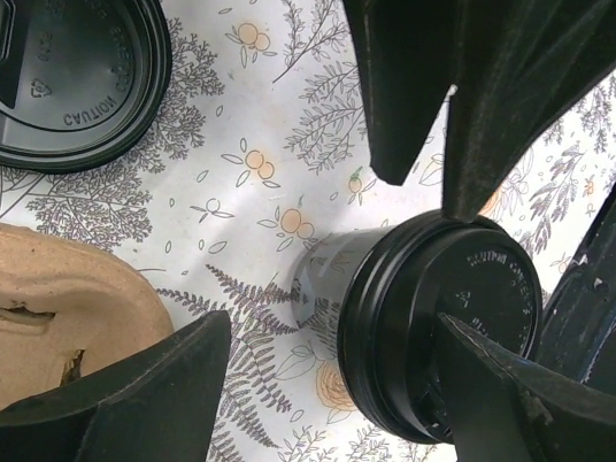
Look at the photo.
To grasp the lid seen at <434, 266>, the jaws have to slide right.
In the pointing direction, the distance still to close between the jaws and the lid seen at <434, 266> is 1.5cm.
